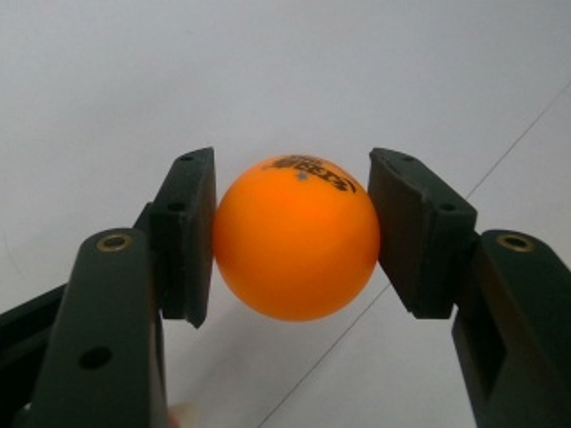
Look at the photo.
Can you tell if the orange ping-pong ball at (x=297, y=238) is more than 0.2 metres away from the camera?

Nope.

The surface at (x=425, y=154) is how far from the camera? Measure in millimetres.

199 millimetres.

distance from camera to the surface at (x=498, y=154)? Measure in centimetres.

20.8 centimetres.

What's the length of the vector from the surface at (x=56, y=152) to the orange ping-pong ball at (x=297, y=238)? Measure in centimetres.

13.7 centimetres.

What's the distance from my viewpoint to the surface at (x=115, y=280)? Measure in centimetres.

6.3 centimetres.

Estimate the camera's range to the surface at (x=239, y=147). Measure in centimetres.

18.0 centimetres.

